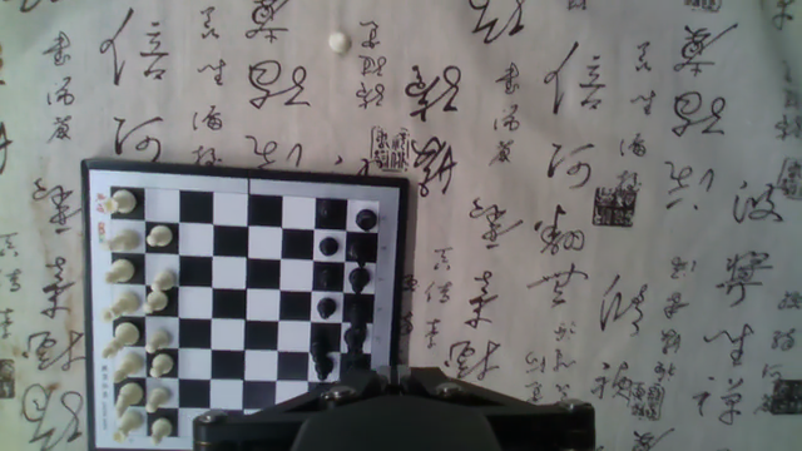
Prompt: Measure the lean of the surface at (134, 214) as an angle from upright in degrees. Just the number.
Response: 84

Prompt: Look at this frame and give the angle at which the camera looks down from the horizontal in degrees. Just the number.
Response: 79

